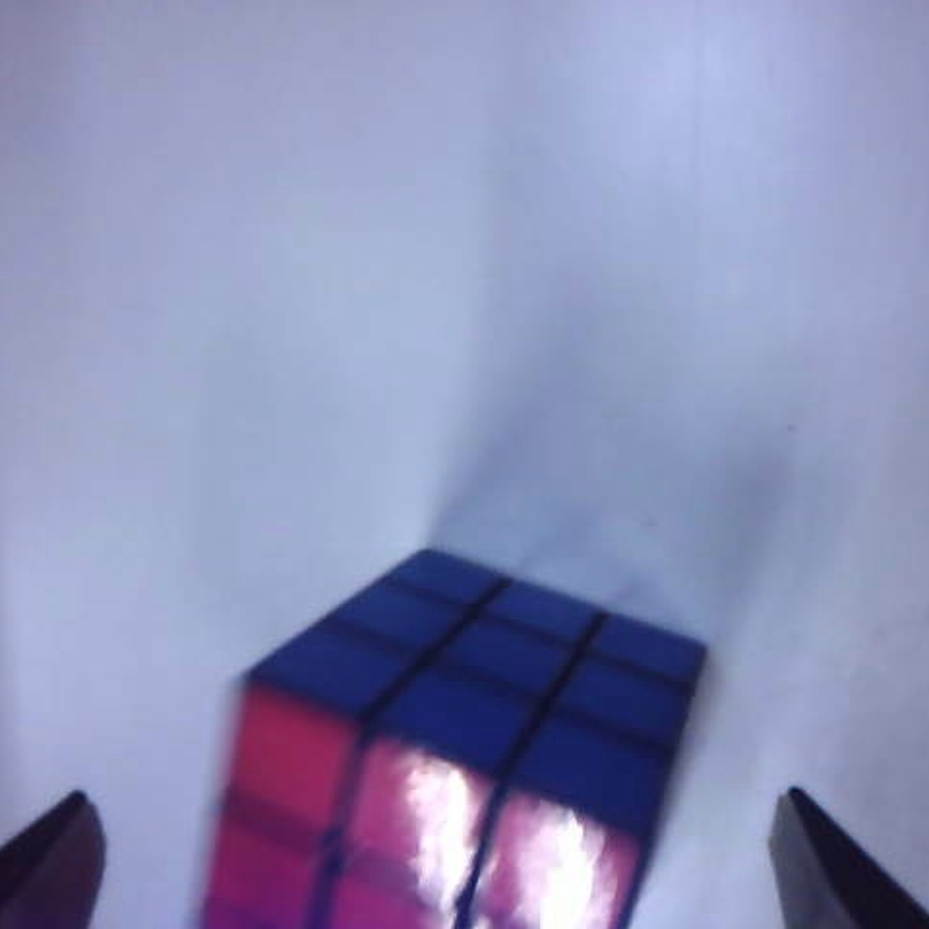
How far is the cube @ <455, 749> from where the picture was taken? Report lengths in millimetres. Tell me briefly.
The camera depth at the cube @ <455, 749> is 111 millimetres.
